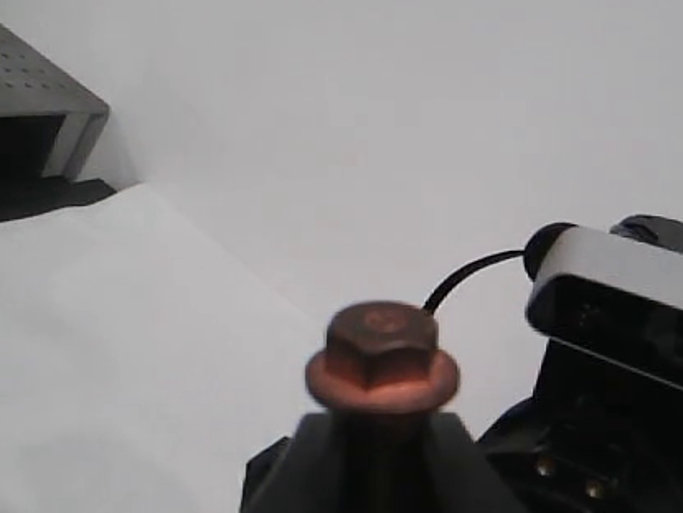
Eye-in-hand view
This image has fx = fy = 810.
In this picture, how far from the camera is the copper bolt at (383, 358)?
9.8 centimetres
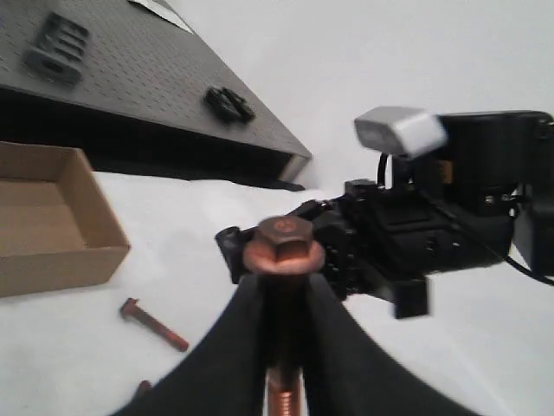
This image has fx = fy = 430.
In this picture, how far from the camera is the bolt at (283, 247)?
9.8 centimetres
